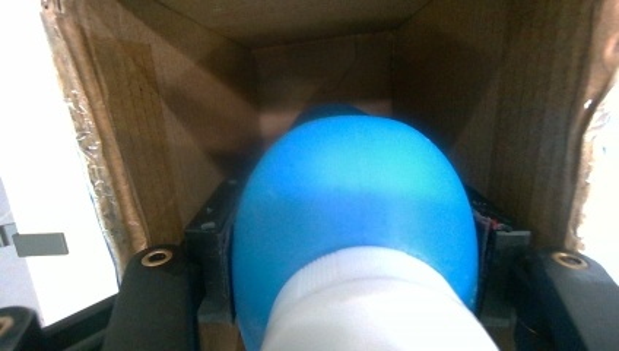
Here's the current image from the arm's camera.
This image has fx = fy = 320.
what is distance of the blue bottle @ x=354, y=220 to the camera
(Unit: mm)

64

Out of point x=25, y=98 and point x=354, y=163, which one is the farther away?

point x=25, y=98

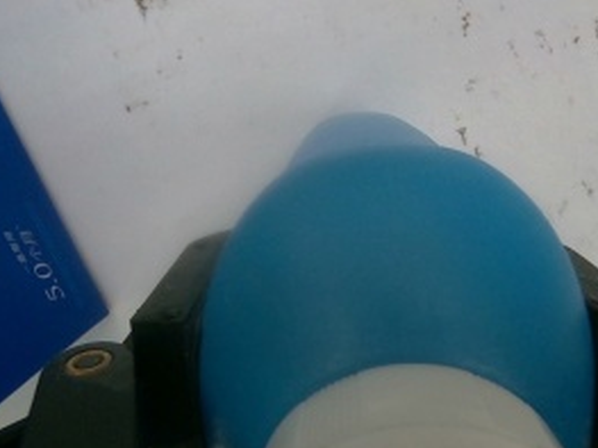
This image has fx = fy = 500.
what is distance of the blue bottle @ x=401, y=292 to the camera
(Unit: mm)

64

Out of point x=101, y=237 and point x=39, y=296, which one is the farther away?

point x=101, y=237

